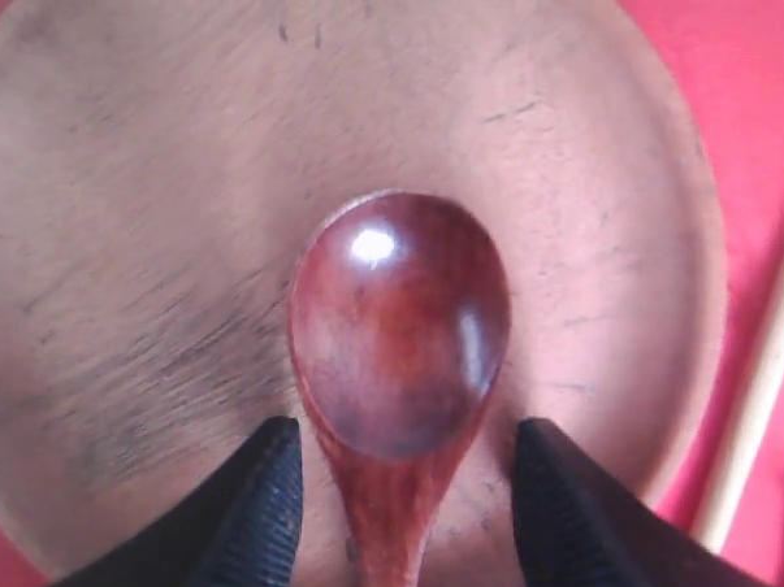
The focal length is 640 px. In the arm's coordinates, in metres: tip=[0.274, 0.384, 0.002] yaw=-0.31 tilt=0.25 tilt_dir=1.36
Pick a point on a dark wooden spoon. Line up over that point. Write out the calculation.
Dark wooden spoon: at (398, 326)
Where the gripper would land: (414, 465)
Offset right in the image ≈ -0.003 m
Offset up in the image ≈ 0.027 m
Image right, in the arm's axes = (cos(yaw), sin(yaw)) = (cos(-0.31), sin(-0.31)) = (0.952, -0.305)
Image up, in the arm's axes = (-sin(yaw), cos(yaw)) = (0.305, 0.952)
Move = offset right × image right + offset up × image up = -0.003 × (0.952, -0.305) + 0.027 × (0.305, 0.952) = (0.005, 0.027) m
Goal = tip + move = (0.274, 0.384) + (0.005, 0.027) = (0.279, 0.411) m
Distance to move = √(0.005² + 0.027²) = 0.027 m
Lined up already (within 0.02 m)? 0.027 ≥ 0.02, so no
